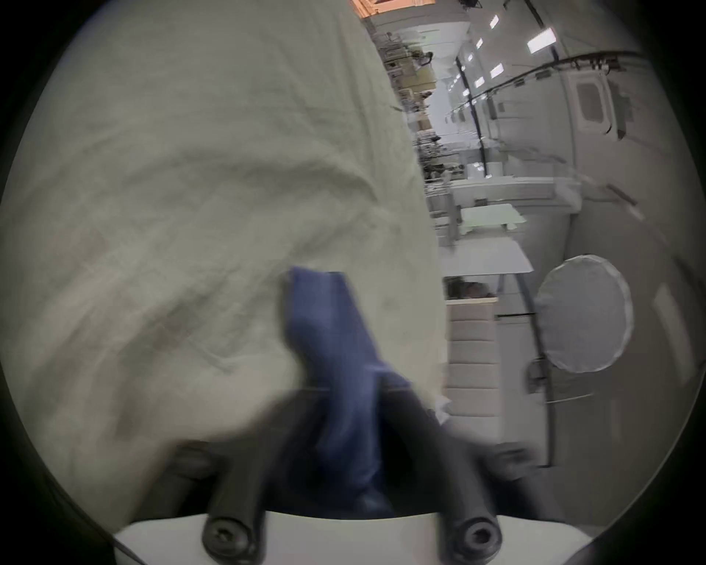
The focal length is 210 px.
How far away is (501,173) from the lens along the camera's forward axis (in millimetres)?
5643

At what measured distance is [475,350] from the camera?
1.10 m

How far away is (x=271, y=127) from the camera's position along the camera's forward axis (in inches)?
4.00

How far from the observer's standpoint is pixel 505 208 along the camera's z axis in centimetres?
363.5

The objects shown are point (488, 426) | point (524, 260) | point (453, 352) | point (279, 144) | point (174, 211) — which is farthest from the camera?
point (524, 260)

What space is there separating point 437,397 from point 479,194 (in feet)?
19.24

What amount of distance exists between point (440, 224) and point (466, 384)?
155.56 inches

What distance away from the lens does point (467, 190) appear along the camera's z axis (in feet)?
15.91

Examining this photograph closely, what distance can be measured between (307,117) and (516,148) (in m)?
8.71

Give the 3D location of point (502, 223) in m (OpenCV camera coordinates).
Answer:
(2.880, -1.161, 3.291)

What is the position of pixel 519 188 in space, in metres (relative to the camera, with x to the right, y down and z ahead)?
(4.633, -2.659, 4.236)

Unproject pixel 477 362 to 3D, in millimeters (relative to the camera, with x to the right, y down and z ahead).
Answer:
(737, 466, 1045)

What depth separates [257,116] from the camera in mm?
90

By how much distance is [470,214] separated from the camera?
3818 millimetres

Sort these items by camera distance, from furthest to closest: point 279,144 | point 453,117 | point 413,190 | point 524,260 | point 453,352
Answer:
point 453,117
point 524,260
point 453,352
point 413,190
point 279,144

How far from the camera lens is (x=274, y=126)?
0.10 metres

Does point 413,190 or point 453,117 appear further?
point 453,117

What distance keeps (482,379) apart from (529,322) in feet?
28.50

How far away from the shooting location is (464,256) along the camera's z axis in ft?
10.37

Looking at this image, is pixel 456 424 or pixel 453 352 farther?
pixel 453 352

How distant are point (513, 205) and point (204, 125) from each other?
692.9 centimetres

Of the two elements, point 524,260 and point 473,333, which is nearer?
point 473,333

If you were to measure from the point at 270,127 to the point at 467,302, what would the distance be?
5.140 ft
